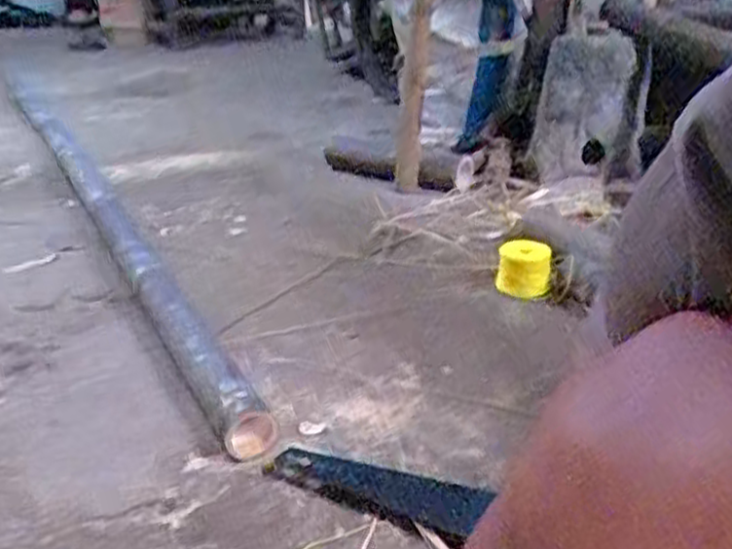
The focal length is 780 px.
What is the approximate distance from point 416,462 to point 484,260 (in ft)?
1.967

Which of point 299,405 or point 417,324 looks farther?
point 417,324

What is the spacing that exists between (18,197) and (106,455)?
1022mm

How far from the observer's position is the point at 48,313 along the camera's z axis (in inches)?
45.65

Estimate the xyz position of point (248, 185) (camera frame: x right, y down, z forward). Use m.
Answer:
(-0.267, -0.203, 1.766)

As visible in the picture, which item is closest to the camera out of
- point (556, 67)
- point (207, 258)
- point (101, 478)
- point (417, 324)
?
point (101, 478)

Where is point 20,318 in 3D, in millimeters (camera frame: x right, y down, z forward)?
(-507, 65, 1140)

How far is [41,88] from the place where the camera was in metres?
2.150

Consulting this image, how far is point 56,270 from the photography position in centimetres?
142.8

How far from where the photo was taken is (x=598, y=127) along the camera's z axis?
170.9cm

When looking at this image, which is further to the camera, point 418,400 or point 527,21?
point 527,21

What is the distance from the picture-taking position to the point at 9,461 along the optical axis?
0.859 meters

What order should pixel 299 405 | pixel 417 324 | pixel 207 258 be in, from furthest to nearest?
pixel 207 258, pixel 417 324, pixel 299 405

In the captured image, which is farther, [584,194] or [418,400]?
[584,194]

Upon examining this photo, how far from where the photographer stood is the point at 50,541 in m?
0.766

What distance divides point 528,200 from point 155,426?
0.970 m

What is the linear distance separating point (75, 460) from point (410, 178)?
1066 millimetres

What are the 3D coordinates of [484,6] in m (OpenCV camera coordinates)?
(0.278, -0.631, 1.824)

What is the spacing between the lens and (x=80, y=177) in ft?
5.718

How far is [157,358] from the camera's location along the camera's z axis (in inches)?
41.89

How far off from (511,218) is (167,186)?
2.620 feet

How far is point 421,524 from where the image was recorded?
79.7 centimetres

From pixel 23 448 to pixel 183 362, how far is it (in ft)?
0.680
